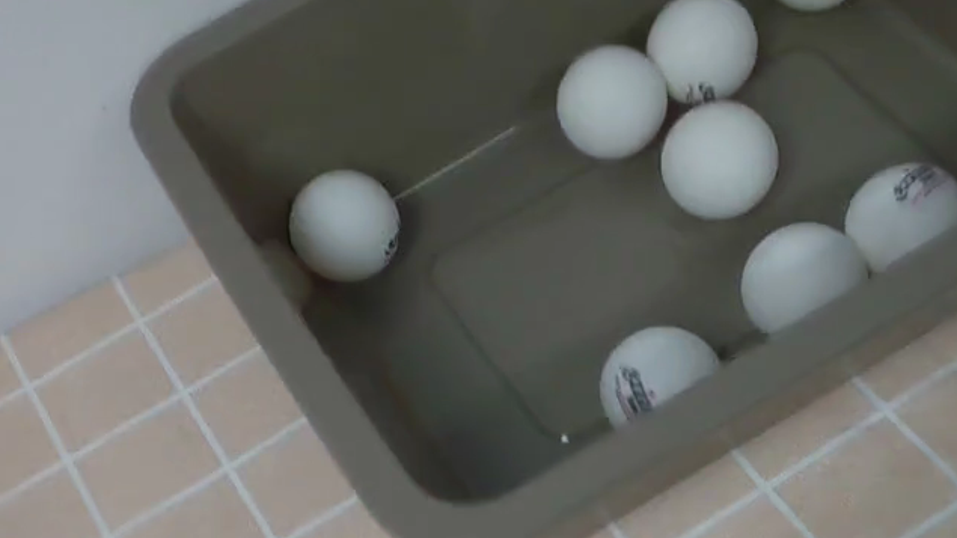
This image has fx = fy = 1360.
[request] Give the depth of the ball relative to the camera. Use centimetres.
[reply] 46.4 centimeters.
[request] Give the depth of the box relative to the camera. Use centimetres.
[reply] 34.3 centimeters.
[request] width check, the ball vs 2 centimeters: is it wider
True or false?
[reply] True.
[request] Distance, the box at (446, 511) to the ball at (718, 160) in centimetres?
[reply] 18.9 centimeters.
